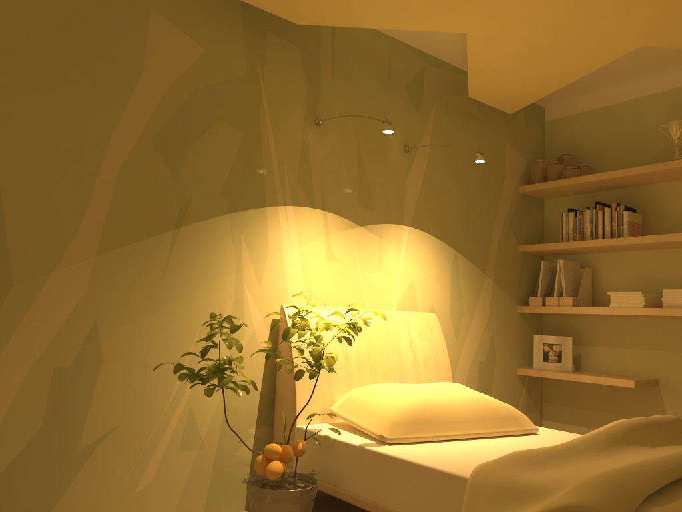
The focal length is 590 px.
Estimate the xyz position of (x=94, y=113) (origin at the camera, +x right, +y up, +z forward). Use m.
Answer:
(-0.93, 0.54, 2.23)

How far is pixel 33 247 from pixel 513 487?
5.75ft

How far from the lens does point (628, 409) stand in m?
3.56

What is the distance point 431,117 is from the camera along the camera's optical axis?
135 inches

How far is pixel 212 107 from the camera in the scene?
8.35 ft

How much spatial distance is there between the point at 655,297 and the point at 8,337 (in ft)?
10.6

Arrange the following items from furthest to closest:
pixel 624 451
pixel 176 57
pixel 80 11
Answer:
pixel 176 57 → pixel 80 11 → pixel 624 451

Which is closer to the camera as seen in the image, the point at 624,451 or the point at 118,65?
the point at 624,451

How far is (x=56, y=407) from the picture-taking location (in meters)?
2.10

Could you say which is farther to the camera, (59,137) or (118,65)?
(118,65)

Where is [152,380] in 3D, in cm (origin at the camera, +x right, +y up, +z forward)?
(-74, -49, 232)

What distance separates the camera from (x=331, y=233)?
292 centimetres

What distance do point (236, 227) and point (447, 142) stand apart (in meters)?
1.53

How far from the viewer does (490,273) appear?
371 cm

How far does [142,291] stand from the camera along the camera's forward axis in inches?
91.0

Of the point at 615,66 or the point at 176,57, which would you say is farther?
the point at 615,66

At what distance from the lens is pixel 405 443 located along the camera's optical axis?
7.27ft

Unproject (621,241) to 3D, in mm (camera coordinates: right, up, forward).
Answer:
(1608, 86, 3391)

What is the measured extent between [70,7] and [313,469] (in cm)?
199

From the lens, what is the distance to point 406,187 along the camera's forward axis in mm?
3278

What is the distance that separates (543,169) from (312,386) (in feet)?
7.51

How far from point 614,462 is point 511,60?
1938 mm

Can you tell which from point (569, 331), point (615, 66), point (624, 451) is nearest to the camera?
point (624, 451)
